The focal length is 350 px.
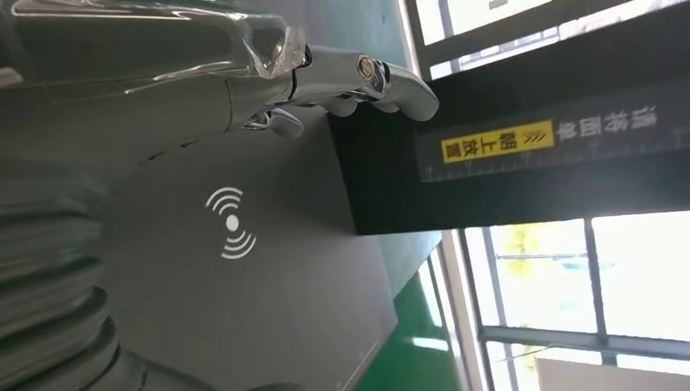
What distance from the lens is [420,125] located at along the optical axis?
327 mm

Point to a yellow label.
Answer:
[499,141]
